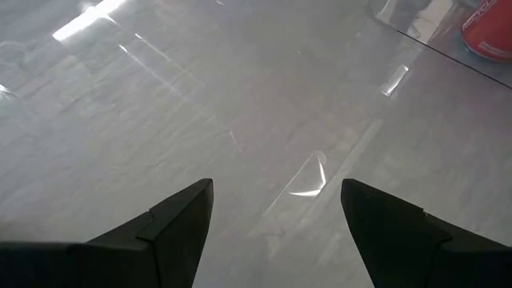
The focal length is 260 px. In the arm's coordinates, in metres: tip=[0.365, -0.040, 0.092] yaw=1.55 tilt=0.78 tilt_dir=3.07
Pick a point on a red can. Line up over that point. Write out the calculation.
Red can: at (488, 25)
Spot straight below the gripper: (265, 224)
Gap right in the picture ≈ 0.208 m
Gap up in the picture ≈ 0.174 m
Picture right, in the arm's axes = (cos(yaw), sin(yaw)) = (cos(1.55), sin(1.55)) = (0.021, 1.000)
Picture up, in the arm's axes = (-sin(yaw), cos(yaw)) = (-1.000, 0.021)
Move = gap right × picture right + gap up × picture up = 0.208 × (0.021, 1.000) + 0.174 × (-1.000, 0.021) = (-0.170, 0.212) m
Goal = tip + move = (0.365, -0.040) + (-0.170, 0.212) = (0.195, 0.172) m
Distance to move = √((-0.170)² + 0.212²) = 0.272 m
Already lined up (within 0.02 m)? 0.272 ≥ 0.02, so no
